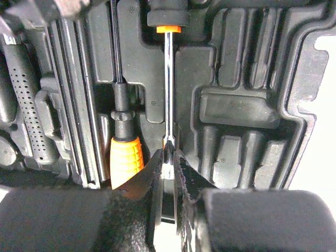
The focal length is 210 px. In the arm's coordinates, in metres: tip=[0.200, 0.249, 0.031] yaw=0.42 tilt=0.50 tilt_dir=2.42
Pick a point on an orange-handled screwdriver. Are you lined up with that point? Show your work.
Orange-handled screwdriver: at (125, 160)
Going straight down, the gripper lands at: (170, 151)
Error right in the image ≈ -0.032 m
Error up in the image ≈ -0.005 m
Image right, in the arm's axes = (cos(yaw), sin(yaw)) = (cos(0.42), sin(0.42)) = (0.913, 0.408)
Image up, in the arm's axes = (-sin(yaw), cos(yaw)) = (-0.408, 0.913)
Move = error right · image right + error up · image up = -0.032 · (0.913, 0.408) + (-0.005) · (-0.408, 0.913) = (-0.027, -0.018) m
New position = tip + move = (0.200, 0.249) + (-0.027, -0.018) = (0.173, 0.231) m
Distance to move = √((-0.027)² + (-0.018)²) = 0.032 m
Lined up (within 0.02 m)? 0.032 ≥ 0.02, so no
